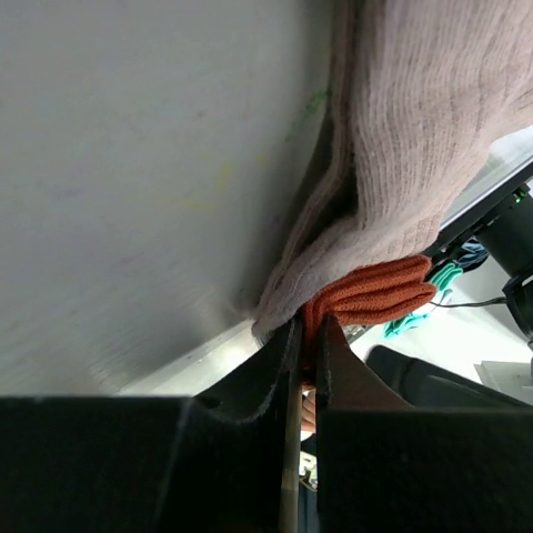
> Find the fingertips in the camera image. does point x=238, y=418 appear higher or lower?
lower
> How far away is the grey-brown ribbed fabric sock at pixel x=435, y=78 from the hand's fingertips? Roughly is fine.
4 inches
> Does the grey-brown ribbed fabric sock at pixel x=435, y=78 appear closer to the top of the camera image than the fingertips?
yes
